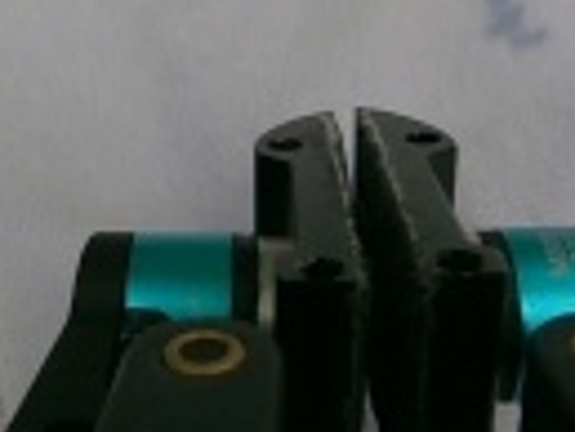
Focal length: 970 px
1. Depth-wise, point (550, 167) or point (501, 327): which comes first?
Point (501, 327).
2. Find out if point (220, 394) is farther than 4.6 inches from the camera
No.
3. What's the depth of point (20, 336) in this frame?
4.9 inches.
4. How far away from the viewer does point (158, 11) sit?
5.8 inches.
5. Let me check the distance from point (550, 167) to point (220, 394).
3.1 inches.
